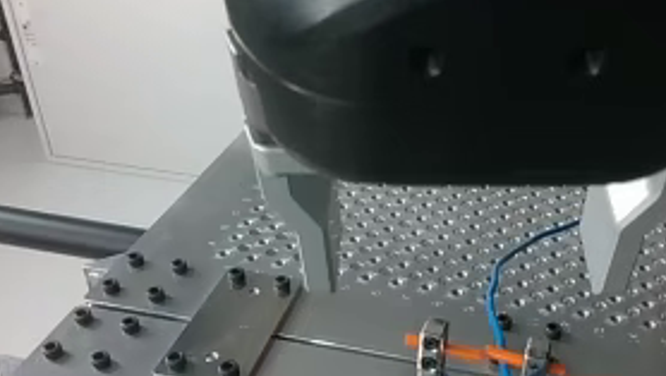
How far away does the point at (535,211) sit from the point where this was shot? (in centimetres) 54 centimetres
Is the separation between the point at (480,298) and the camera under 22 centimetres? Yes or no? no
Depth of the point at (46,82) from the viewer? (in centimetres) 191 centimetres
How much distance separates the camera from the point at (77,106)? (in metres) 1.92 metres
